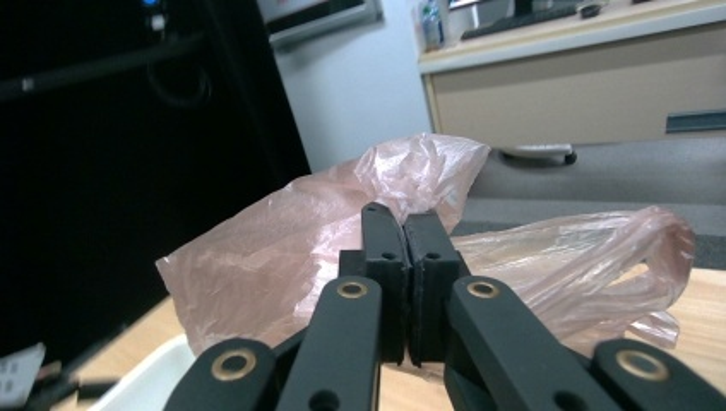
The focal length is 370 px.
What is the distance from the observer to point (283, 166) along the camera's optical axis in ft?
5.831

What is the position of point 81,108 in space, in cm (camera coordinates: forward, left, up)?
(127.9, 97.3, 34.0)

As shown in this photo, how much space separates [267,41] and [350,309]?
1.700 m

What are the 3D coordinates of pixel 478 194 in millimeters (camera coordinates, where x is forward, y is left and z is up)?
(1949, -615, 63)

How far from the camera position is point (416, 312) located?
82 mm

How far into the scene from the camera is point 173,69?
1.500 m

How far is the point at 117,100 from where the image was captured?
4.459 ft

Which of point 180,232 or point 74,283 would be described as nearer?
point 74,283

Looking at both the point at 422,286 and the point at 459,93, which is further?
the point at 459,93

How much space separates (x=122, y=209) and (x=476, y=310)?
1.619 meters

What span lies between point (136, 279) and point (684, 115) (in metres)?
2.045

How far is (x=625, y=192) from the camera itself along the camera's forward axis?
5.261 feet

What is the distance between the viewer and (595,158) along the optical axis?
1930 millimetres

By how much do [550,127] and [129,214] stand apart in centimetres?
166.4

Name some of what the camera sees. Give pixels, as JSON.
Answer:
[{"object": "bag", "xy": [281, 257]}]

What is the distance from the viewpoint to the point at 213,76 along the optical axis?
1.610 metres

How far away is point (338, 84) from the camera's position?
1.765m

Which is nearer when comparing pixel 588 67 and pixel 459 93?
pixel 588 67
